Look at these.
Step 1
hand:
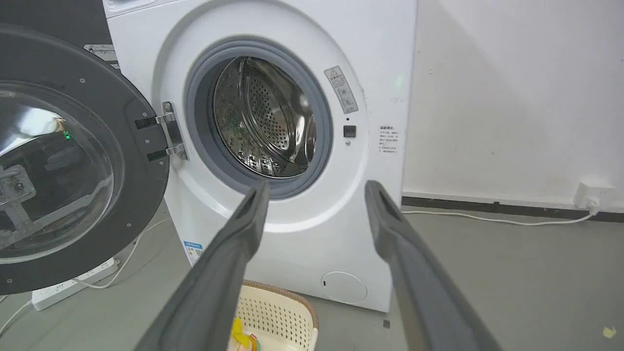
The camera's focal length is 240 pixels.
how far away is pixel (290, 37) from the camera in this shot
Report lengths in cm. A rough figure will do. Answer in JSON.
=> {"result_cm": 39}
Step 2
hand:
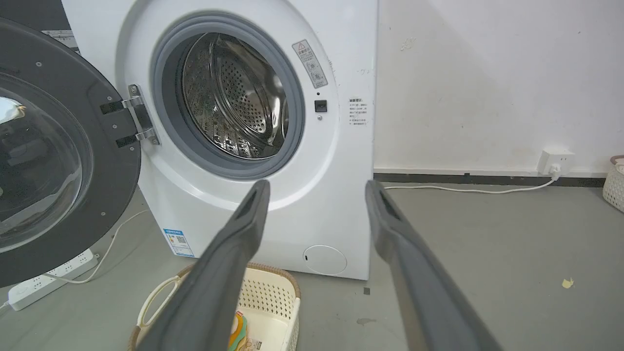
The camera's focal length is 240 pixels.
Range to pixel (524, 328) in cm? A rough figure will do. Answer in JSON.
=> {"result_cm": 50}
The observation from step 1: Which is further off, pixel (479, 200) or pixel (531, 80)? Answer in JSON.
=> {"result": "pixel (479, 200)"}
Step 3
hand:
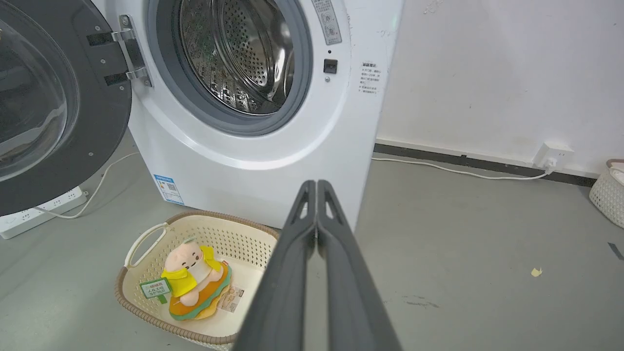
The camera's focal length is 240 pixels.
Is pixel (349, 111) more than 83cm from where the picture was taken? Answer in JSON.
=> {"result": false}
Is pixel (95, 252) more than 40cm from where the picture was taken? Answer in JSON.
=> {"result": true}
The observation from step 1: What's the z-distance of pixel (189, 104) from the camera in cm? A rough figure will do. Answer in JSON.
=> {"result_cm": 52}
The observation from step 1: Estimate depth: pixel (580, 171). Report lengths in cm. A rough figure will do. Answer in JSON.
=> {"result_cm": 77}
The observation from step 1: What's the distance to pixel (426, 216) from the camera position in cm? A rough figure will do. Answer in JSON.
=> {"result_cm": 96}
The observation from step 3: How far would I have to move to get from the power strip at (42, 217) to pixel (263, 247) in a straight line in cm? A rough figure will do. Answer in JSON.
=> {"result_cm": 76}
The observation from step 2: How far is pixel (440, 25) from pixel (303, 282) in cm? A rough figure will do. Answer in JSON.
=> {"result_cm": 89}
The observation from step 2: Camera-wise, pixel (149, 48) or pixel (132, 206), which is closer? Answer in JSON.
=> {"result": "pixel (149, 48)"}
